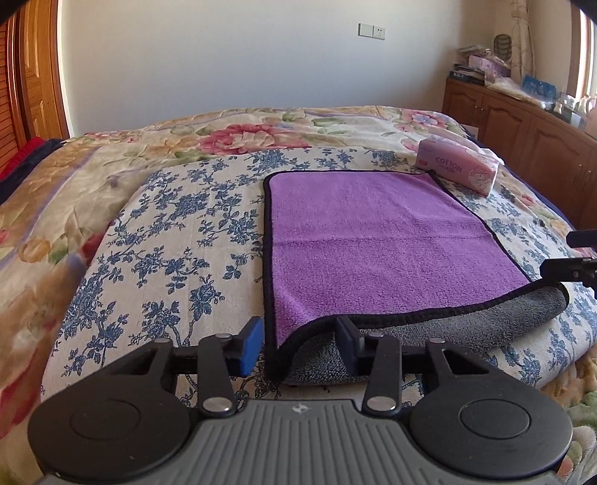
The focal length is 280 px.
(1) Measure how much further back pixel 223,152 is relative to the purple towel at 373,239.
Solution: 27.4 cm
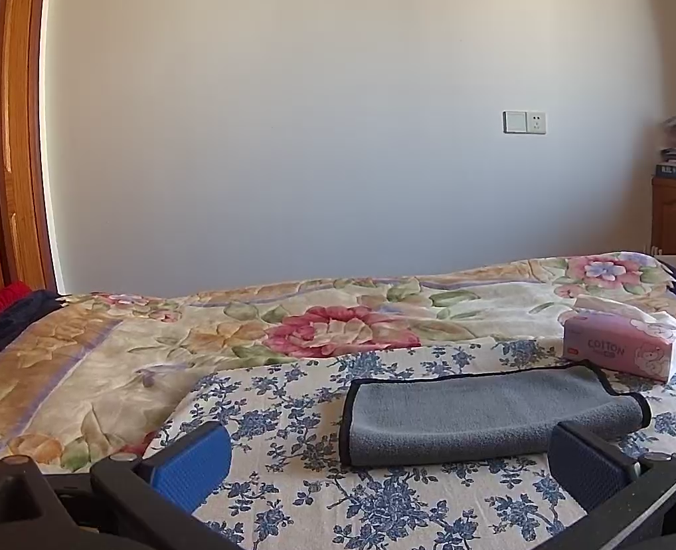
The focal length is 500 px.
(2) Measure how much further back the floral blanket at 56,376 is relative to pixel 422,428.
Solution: 19.1 cm
